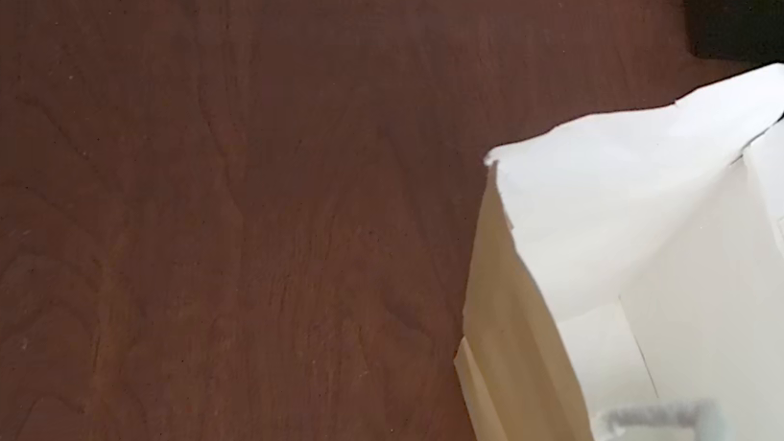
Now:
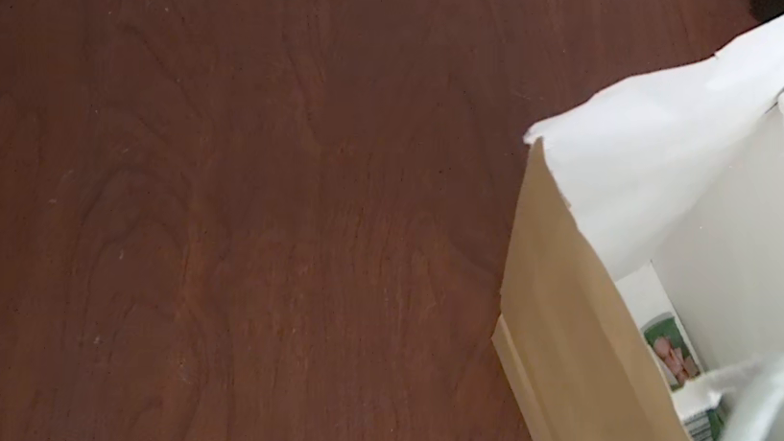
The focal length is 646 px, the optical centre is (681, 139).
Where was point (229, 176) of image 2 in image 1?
[143, 252]
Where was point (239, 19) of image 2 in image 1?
[151, 84]
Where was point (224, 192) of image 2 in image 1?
[137, 269]
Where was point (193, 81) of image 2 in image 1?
[101, 153]
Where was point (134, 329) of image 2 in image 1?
[40, 424]
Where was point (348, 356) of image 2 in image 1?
[275, 434]
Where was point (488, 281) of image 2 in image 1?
[423, 344]
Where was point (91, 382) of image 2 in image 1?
out of view
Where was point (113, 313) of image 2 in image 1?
[16, 409]
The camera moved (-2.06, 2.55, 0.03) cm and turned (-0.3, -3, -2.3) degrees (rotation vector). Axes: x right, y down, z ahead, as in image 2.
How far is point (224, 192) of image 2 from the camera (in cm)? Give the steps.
Same point in image 1: (137, 269)
Lens distortion: small, but non-square pixels can throw off triangulation
Estimated depth ~ 37.6 cm
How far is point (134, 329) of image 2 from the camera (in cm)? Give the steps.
Same point in image 1: (40, 424)
Lens distortion: small, but non-square pixels can throw off triangulation
Estimated depth ~ 33.8 cm
